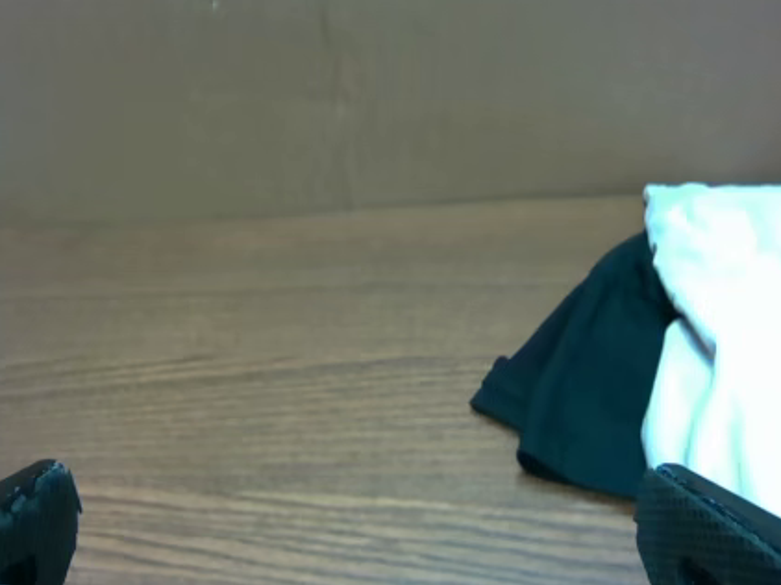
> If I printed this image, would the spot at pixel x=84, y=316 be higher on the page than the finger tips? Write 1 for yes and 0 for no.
1
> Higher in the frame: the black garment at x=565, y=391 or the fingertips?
the black garment at x=565, y=391
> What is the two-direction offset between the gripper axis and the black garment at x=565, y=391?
right 11.6cm, down 12.8cm
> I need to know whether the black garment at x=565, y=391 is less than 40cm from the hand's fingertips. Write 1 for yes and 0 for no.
1
